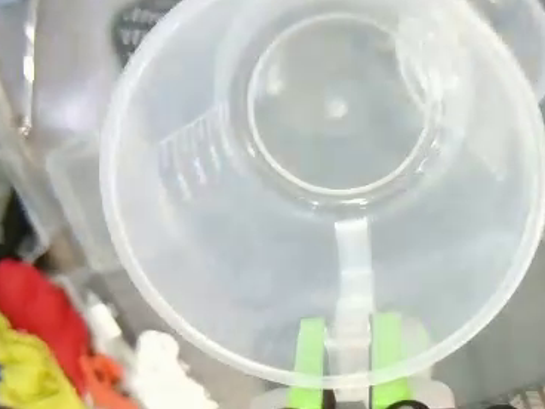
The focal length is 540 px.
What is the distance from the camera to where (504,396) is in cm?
47.3

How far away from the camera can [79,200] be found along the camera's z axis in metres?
1.501

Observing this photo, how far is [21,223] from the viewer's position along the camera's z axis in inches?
56.62

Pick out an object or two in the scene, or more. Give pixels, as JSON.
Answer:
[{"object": "clear beaker", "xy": [332, 214]}]

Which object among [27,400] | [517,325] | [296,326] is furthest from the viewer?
[27,400]

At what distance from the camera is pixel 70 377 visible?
1.400 metres

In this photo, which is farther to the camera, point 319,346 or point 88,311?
point 88,311

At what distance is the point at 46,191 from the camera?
150.4 cm

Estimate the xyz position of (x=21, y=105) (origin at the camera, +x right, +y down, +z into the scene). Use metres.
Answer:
(-0.754, -0.293, 1.477)

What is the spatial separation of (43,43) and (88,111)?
249mm

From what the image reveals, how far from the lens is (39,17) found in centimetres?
139.7

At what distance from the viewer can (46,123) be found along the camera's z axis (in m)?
1.478

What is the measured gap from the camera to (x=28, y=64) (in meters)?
1.428

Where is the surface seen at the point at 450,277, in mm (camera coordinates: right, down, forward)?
(45, 18, 129)

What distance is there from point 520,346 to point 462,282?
40.0 cm

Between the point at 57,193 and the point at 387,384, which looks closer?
the point at 387,384

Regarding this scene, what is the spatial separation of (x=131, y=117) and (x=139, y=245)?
0.089 feet

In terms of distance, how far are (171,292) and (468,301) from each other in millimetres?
67
